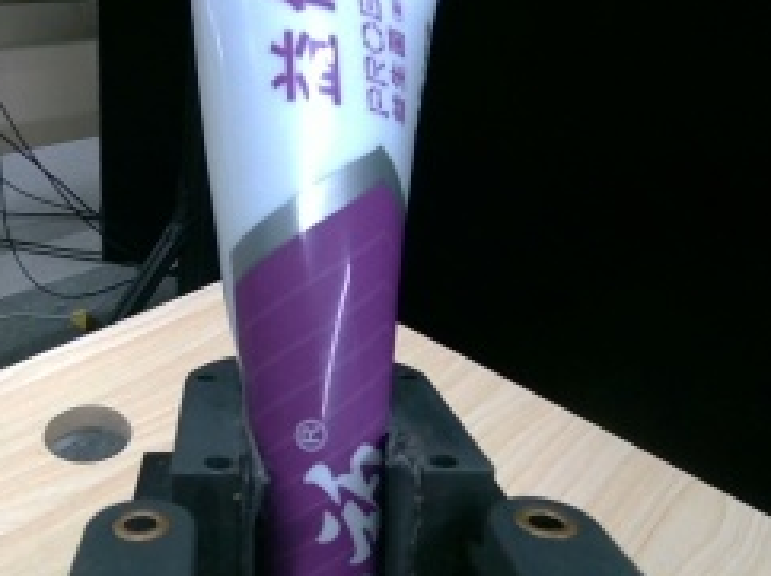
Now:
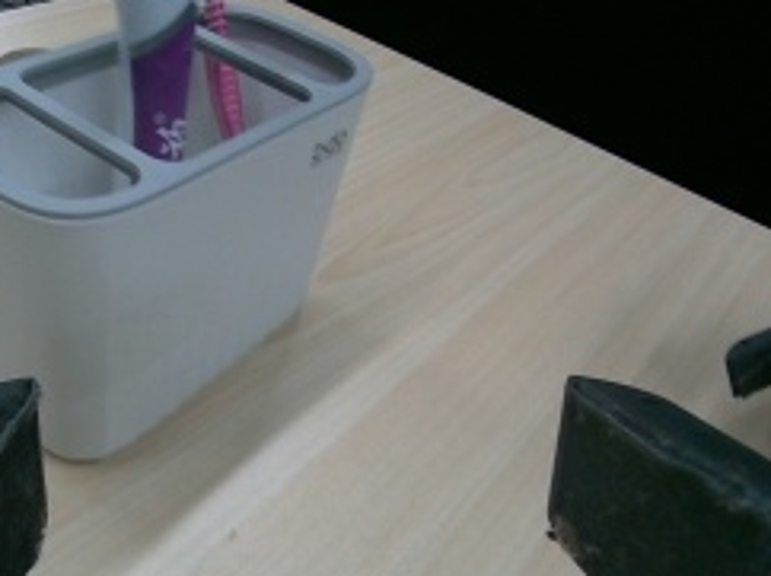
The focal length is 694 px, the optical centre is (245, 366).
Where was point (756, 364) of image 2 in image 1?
out of view
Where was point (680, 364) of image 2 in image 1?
out of view
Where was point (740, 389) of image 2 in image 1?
out of view
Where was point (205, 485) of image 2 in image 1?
out of view
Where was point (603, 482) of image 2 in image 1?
on the gripper
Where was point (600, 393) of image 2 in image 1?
on the gripper
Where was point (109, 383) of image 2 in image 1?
out of view
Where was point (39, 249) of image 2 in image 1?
out of view
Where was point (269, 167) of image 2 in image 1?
out of view
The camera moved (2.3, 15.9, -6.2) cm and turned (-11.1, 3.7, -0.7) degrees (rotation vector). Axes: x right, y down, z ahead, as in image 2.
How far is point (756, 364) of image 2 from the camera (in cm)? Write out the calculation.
In image 1: out of view, so can't triangulate
Estimated depth ≈ 28.1 cm
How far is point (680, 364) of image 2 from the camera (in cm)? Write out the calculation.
In image 1: out of view, so can't triangulate
Estimated depth ≈ 33.3 cm
